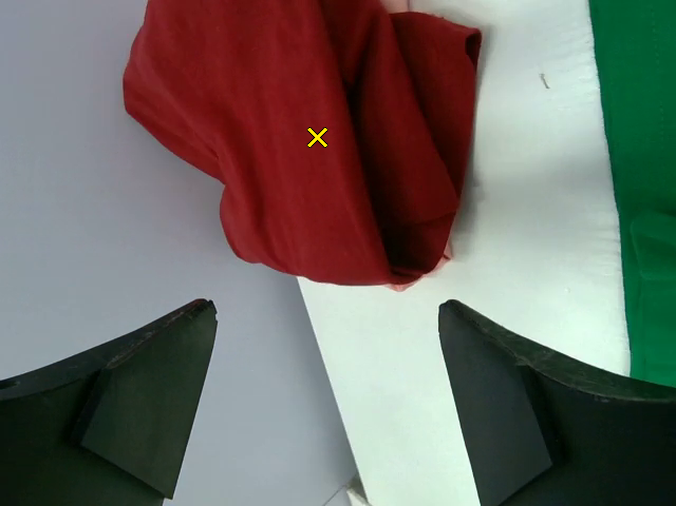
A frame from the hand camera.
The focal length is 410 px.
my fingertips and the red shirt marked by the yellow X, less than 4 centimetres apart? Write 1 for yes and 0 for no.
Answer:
0
